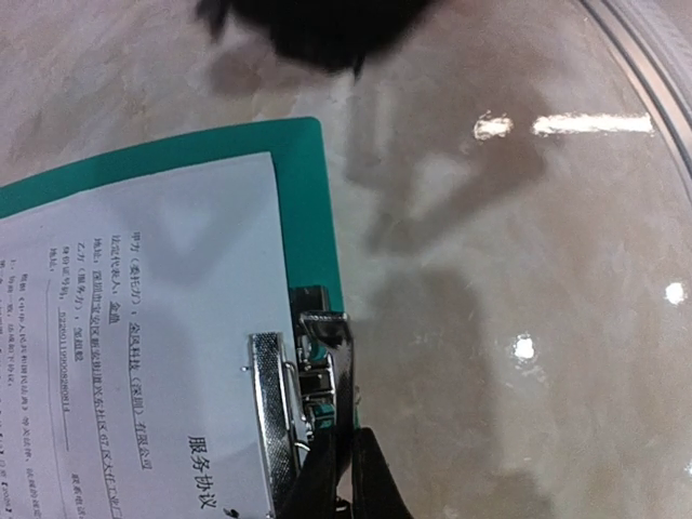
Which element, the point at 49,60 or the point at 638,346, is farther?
the point at 49,60

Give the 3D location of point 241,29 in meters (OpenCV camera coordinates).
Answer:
(-0.053, -0.117, 0.163)

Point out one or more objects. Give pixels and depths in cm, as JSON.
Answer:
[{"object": "metal clip", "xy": [270, 411], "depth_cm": 10.2}, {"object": "folder", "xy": [308, 195], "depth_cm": 12.9}, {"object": "files", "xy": [141, 315], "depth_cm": 11.2}]

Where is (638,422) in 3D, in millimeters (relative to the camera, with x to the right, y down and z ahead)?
(119, 68, 104)

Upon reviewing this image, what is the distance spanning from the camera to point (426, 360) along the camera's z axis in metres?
0.115

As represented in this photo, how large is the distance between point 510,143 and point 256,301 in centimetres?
11.9

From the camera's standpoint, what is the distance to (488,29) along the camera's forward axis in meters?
0.164

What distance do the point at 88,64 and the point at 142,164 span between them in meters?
0.107

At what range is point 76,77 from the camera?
16.0cm

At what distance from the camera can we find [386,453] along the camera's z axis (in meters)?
0.106

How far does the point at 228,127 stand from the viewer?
14.0cm

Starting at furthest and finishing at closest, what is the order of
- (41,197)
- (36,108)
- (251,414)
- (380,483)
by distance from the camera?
(36,108), (41,197), (251,414), (380,483)

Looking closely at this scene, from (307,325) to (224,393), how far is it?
0.034 metres

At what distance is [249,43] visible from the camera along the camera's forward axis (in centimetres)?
15.9

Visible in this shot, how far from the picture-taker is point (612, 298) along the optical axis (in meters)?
0.120

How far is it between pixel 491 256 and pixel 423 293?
0.029 meters

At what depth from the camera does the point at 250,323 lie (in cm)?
11.1

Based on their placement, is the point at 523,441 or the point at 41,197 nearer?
the point at 523,441
